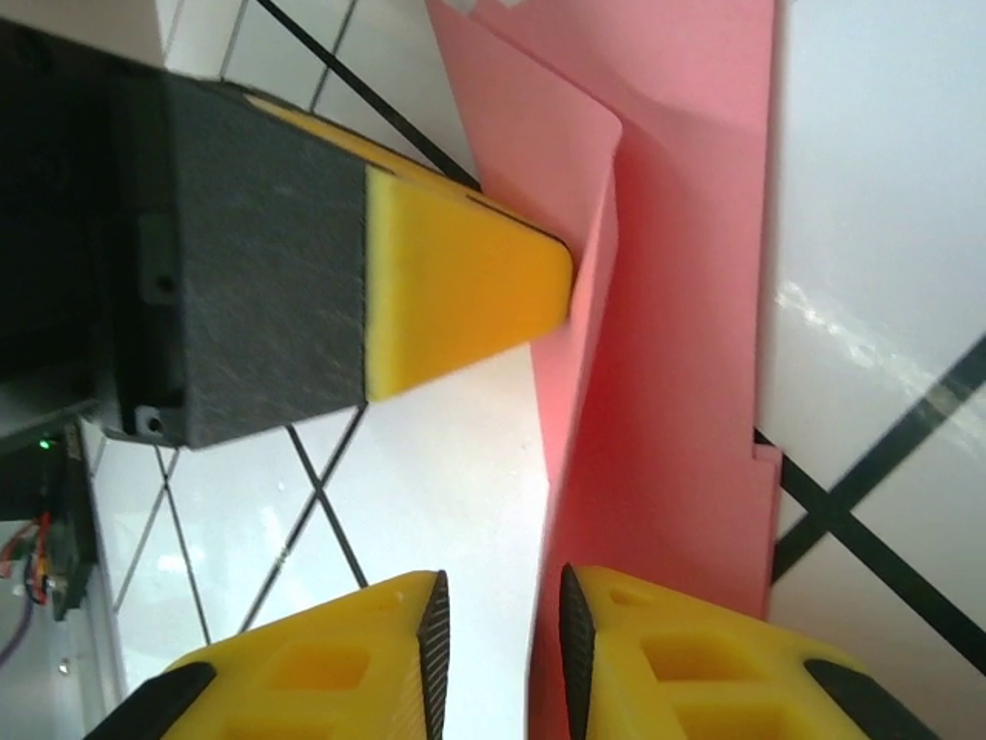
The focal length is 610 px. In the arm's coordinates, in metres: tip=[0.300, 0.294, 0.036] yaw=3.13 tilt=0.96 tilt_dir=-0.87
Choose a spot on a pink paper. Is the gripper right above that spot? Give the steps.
Pink paper: pixel (663, 481)
Where the gripper would land: (601, 583)
Gap right in the image ≈ 0.014 m
Gap up in the image ≈ 0.017 m
Image right, in the arm's axes = (cos(yaw), sin(yaw)) = (cos(3.13), sin(3.13)) = (-1.000, 0.012)
Image up, in the arm's axes = (-sin(yaw), cos(yaw)) = (-0.012, -1.000)
Move = gap right × image right + gap up × image up = 0.014 × (-1.000, 0.012) + 0.017 × (-0.012, -1.000) = (-0.014, -0.017) m
New position = tip + move = (0.300, 0.294) + (-0.014, -0.017) = (0.286, 0.277) m
Length of the move = √((-0.014)² + (-0.017)²) = 0.022 m
Lined up (within 0.02 m)? 0.022 ≥ 0.02, so no
